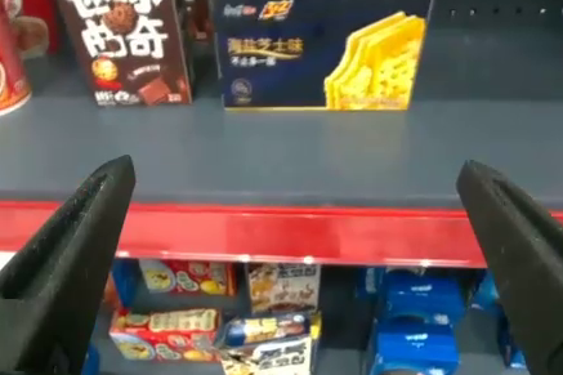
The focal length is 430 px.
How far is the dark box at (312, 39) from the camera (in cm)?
31.0
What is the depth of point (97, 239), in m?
0.10
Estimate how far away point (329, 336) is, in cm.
61.2
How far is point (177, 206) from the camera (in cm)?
28.3
